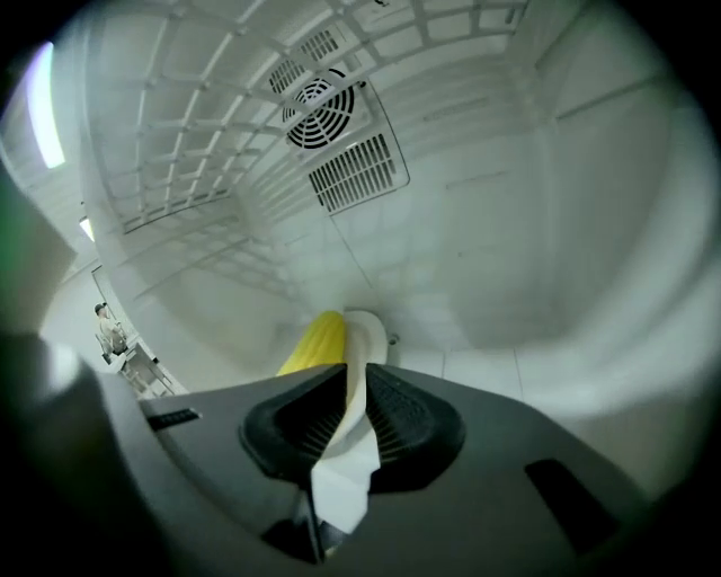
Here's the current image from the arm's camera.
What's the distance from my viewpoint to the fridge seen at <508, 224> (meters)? 0.110
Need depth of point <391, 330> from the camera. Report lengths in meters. 0.198
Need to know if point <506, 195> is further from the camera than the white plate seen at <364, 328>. No
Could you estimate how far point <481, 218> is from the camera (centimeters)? 11.9
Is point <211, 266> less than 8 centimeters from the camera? No
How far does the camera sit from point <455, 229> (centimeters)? 13.3
